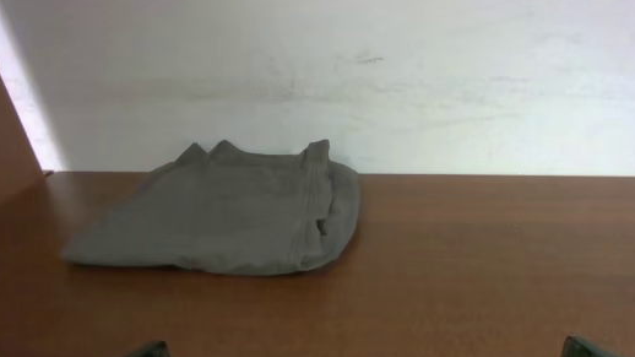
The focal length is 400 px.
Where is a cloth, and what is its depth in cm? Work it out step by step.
Position in the image: (238, 212)
Edges: (111, 209), (357, 206)
Size in pixels = √((357 − 111)² + (209 − 206)²) = 246 px
Real size ≈ 30.3 cm
Depth = focal length × real size ÷ size in pixels = 400 × 30.3 ÷ 246 = 49.3 cm
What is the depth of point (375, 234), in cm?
47.0
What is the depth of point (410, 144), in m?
0.61
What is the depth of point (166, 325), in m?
0.34
